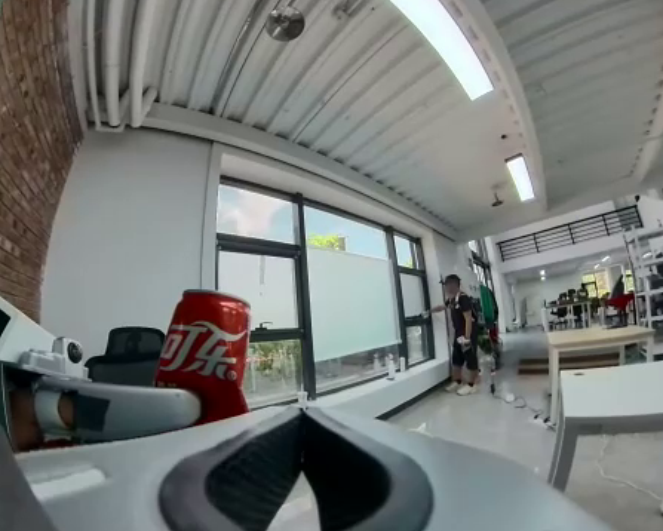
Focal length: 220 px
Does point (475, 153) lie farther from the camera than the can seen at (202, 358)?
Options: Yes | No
Yes
